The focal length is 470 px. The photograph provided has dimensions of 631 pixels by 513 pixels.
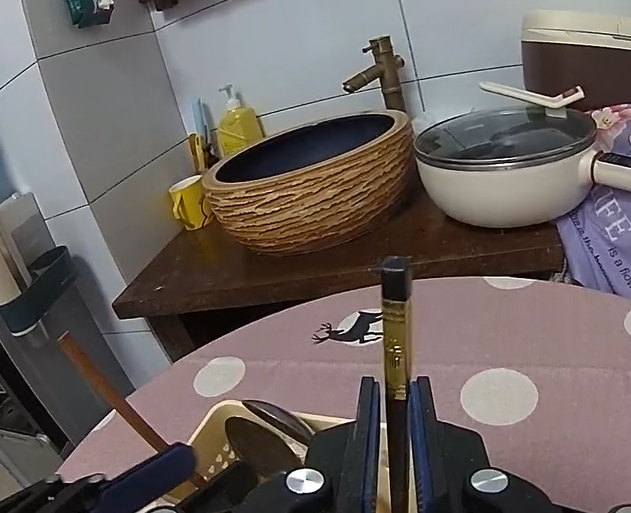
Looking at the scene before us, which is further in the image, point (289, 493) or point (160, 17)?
point (160, 17)

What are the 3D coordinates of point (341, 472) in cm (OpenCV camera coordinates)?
(0.4, 4.2, 8.4)

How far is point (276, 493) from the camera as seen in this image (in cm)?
7.5

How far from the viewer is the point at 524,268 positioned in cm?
57.5

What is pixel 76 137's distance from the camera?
798 mm

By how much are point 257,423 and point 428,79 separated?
34.60 inches

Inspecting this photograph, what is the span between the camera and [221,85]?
105.7 centimetres

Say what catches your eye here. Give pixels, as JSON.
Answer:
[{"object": "black chopstick", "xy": [394, 327]}]

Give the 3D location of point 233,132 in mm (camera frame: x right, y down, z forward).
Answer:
(-191, -280, 1026)

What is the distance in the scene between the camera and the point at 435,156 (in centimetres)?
60.6

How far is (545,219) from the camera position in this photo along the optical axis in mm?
583

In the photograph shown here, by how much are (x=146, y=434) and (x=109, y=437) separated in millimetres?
350

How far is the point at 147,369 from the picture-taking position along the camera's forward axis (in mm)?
1018

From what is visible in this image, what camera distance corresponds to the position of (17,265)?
705 mm

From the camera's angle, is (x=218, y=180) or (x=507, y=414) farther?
(x=218, y=180)

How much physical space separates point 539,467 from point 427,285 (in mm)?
300

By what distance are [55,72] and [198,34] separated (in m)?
0.39

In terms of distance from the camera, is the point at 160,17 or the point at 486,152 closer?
the point at 486,152
